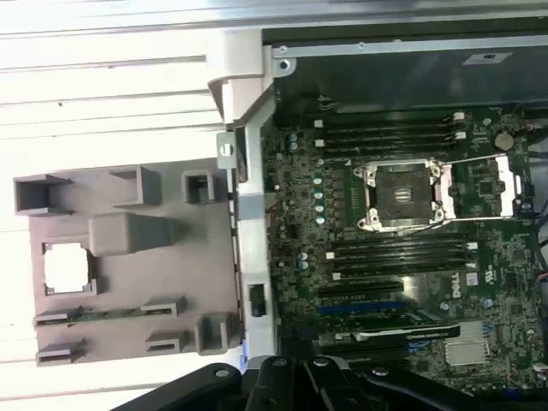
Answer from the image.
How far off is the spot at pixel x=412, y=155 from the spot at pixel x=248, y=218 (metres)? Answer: 0.237 m.
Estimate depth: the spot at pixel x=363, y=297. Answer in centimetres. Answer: 36.0 cm.
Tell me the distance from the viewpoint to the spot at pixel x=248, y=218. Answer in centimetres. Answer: 20.8 cm.
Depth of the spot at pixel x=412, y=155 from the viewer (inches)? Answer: 14.4 in.
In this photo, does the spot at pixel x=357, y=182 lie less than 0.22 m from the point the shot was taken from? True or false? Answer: False.
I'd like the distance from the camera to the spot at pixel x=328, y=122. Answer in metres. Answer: 0.365 m.
